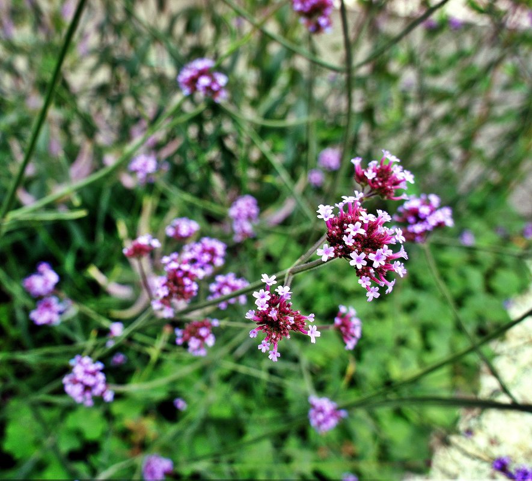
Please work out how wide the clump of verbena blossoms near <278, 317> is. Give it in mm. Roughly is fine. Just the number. 28
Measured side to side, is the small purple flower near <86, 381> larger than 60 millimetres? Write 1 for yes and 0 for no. 0
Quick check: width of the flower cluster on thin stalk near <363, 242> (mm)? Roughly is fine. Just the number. 27
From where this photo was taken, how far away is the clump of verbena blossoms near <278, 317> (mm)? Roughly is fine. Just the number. 239
